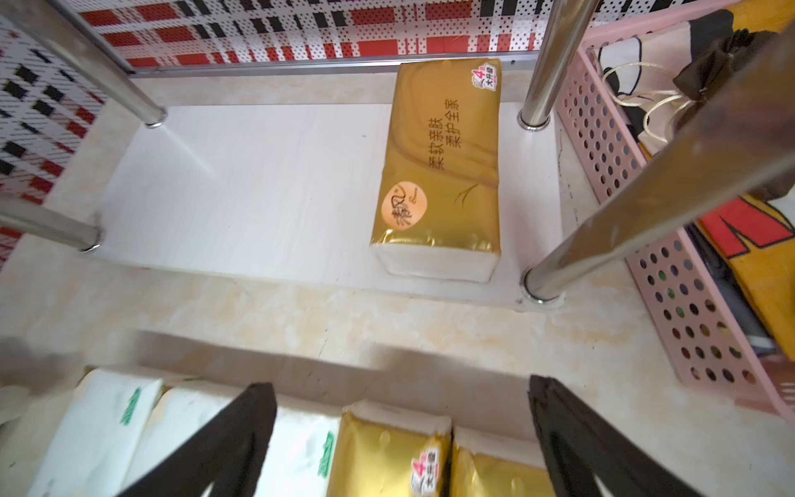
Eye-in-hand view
width of the outermost gold pack located at 440,180 ... 7.8 cm
distance between the pink perforated plastic basket located at 716,363 and the outermost gold pack located at 440,180 ... 24.2 cm
